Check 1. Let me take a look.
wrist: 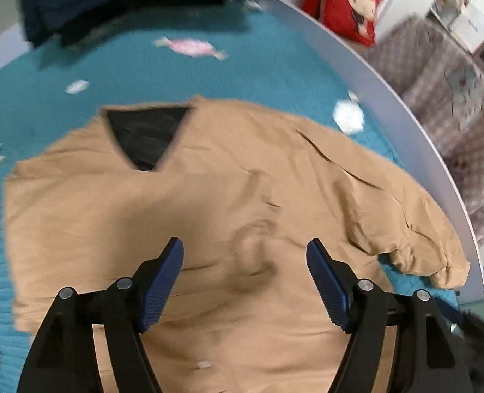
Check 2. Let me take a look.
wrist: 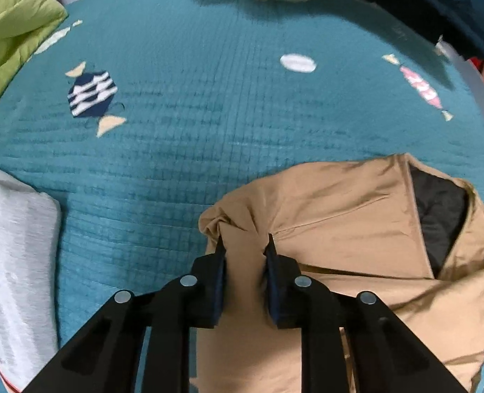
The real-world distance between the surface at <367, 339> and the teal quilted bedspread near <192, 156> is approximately 0.167 m.
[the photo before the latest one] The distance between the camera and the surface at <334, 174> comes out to 0.252 m.
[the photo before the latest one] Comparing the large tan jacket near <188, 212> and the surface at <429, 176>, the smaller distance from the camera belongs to the large tan jacket near <188, 212>.
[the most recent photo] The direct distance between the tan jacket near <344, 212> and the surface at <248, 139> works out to 0.098 m.
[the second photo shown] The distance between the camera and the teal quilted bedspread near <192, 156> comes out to 0.172 m.
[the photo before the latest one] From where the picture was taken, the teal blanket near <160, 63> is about 0.334 m away.
